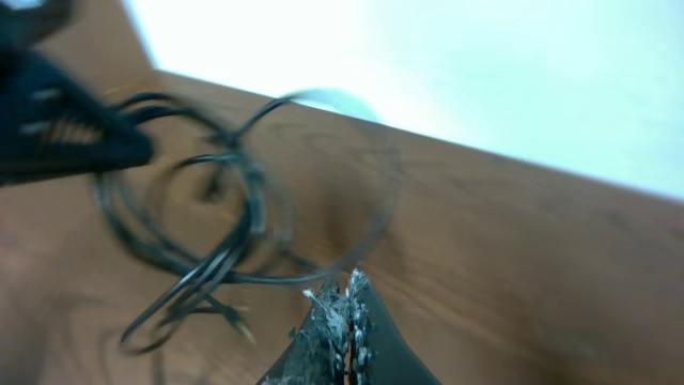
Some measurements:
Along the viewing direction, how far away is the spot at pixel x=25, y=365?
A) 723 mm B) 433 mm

B)

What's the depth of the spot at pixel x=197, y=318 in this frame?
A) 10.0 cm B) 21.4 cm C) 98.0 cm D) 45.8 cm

D)

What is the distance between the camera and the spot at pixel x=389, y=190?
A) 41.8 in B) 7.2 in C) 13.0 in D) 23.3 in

D)

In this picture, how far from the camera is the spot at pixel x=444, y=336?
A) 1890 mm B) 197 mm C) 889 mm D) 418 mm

D)

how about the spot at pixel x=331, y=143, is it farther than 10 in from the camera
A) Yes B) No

A)

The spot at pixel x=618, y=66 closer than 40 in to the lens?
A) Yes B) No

A)

